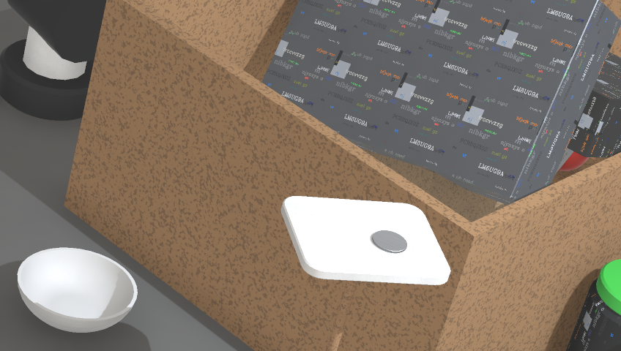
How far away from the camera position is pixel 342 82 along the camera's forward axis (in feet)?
5.866

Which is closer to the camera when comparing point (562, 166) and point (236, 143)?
point (236, 143)

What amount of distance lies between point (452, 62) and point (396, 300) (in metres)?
0.276

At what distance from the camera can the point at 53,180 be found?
1.816 metres

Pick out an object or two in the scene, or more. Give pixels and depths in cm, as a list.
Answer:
- coin [389,241]: 140.7 cm

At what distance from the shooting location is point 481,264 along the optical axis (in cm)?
151.8

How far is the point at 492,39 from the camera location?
5.657 ft

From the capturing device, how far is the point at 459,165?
170.4 cm

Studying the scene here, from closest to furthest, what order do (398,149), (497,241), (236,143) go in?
(497,241) → (236,143) → (398,149)

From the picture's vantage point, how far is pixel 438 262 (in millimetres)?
1402

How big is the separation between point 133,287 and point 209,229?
80 mm

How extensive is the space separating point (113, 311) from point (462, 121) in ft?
1.110

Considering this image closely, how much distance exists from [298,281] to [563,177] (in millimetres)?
505

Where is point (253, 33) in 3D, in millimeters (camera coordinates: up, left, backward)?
(131, 52, -1846)

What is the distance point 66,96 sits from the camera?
1.885 m

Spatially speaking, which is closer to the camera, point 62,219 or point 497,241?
point 497,241

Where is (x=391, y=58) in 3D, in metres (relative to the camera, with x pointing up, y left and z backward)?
(0.104, -0.072, -1.770)

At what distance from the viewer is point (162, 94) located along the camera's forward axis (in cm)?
166.3
